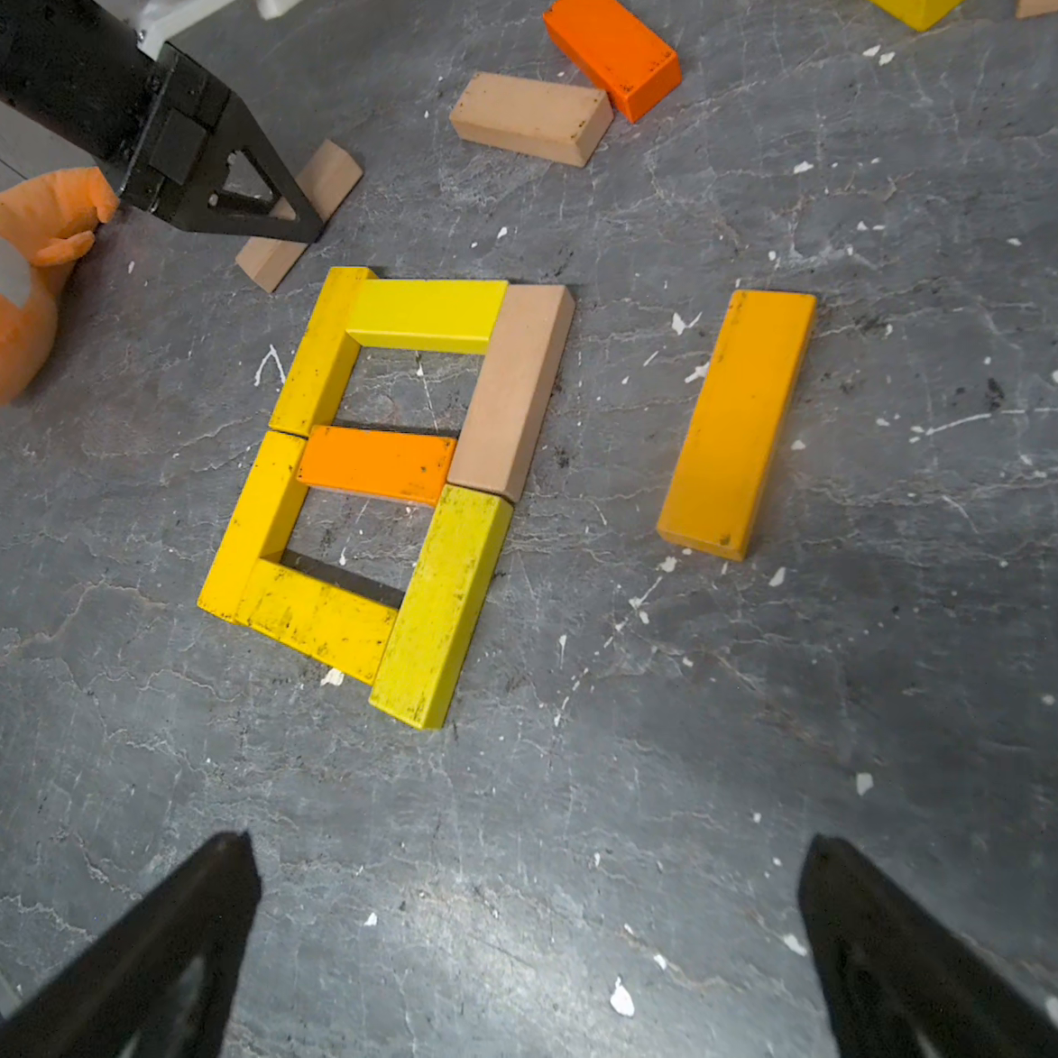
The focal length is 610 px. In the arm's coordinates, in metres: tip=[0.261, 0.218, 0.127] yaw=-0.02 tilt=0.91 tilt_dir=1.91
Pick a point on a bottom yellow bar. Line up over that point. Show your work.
Bottom yellow bar: at (469, 526)
Going straight down, the gripper lands at: (689, 816)
Offset right in the image ~ -0.078 m
Offset up in the image ~ 0.099 m
Image right, in the arm's axes = (cos(yaw), sin(yaw)) = (cos(-0.02), sin(-0.02)) = (1.000, -0.020)
Image up, in the arm's axes = (-sin(yaw), cos(yaw)) = (0.020, 1.000)
Move = offset right * image right + offset up * image up = -0.078 * (1.000, -0.020) + 0.099 * (0.020, 1.000) = (-0.076, 0.101) m
Goal = tip + move = (0.261, 0.218) + (-0.076, 0.101) = (0.185, 0.319) m
Distance to move = sqrt((-0.076)**2 + 0.101**2) = 0.126 m
Lined up already (within 0.02 m)? 0.126 >= 0.02, so no
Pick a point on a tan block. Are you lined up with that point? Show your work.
Tan block: at (547, 120)
Going straight down, the gripper lands at: (689, 816)
Offset right in the image ~ -0.041 m
Offset up in the image ~ 0.289 m
Image right, in the arm's axes = (cos(yaw), sin(yaw)) = (cos(-0.02), sin(-0.02)) = (1.000, -0.020)
Image up, in the arm's axes = (-sin(yaw), cos(yaw)) = (0.020, 1.000)
Move = offset right * image right + offset up * image up = -0.041 * (1.000, -0.020) + 0.289 * (0.020, 1.000) = (-0.035, 0.290) m
Goal = tip + move = (0.261, 0.218) + (-0.035, 0.290) = (0.226, 0.508) m
Distance to move = sqrt((-0.035)**2 + 0.290**2) = 0.292 m
Lined up (within 0.02 m)? 0.292 >= 0.02, so no
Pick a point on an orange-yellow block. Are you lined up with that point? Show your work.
Orange-yellow block: at (763, 338)
Going straight down, the gripper lands at: (689, 816)
Offset right in the image ~ 0.042 m
Offset up in the image ~ 0.148 m
Image right, in the arm's axes = (cos(yaw), sin(yaw)) = (cos(-0.02), sin(-0.02)) = (1.000, -0.020)
Image up, in the arm's axes = (-sin(yaw), cos(yaw)) = (0.020, 1.000)
Move = offset right * image right + offset up * image up = 0.042 * (1.000, -0.020) + 0.148 * (0.020, 1.000) = (0.045, 0.147) m
Goal = tip + move = (0.261, 0.218) + (0.045, 0.147) = (0.306, 0.365) m
Distance to move = sqrt(0.045**2 + 0.147**2) = 0.154 m
Lined up (within 0.02 m)? 0.154 >= 0.02, so no
